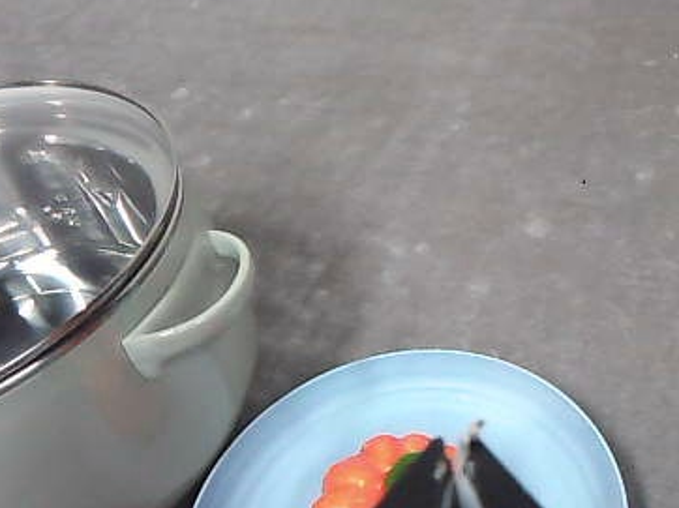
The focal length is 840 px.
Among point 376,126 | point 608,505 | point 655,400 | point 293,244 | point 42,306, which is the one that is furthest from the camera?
point 376,126

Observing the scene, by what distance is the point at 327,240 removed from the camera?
566mm

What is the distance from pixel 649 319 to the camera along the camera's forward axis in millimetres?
453

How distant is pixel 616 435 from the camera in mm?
404

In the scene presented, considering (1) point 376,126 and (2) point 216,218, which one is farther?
(1) point 376,126

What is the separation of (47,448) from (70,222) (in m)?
0.176

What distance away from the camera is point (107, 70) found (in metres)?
0.811

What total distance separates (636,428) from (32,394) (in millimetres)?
272

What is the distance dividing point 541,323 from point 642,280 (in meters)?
0.067

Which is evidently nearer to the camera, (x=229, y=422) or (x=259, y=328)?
(x=229, y=422)

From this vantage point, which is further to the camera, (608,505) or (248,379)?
(248,379)

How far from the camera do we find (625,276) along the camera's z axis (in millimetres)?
482

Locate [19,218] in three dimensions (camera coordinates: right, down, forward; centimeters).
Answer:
(-16.8, -1.8, 48.2)

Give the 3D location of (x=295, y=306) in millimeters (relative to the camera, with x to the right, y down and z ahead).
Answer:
(-27, 32, 524)

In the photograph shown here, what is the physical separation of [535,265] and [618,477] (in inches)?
6.83

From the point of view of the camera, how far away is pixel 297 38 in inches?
31.17

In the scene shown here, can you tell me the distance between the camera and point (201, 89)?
0.753m

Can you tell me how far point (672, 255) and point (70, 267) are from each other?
0.347 meters

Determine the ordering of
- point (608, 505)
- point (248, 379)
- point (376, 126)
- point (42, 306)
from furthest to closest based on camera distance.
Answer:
point (376, 126) → point (42, 306) → point (248, 379) → point (608, 505)

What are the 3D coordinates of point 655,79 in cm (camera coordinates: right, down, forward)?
(23.9, -13.4, 62.6)

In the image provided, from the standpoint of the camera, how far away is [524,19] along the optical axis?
73.9 cm

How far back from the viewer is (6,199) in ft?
1.561

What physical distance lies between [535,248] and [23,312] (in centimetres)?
29.8
